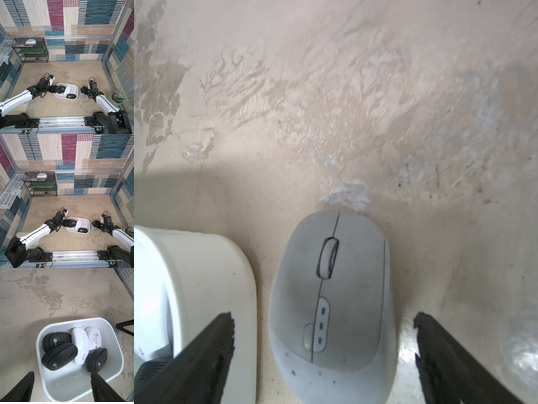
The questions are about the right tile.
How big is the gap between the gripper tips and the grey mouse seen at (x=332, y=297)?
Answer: Distance is 1.4 centimeters.
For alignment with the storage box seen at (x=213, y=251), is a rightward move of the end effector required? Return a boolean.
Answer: false
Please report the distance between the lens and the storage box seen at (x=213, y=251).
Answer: It's roughly 14.5 centimeters from the lens.
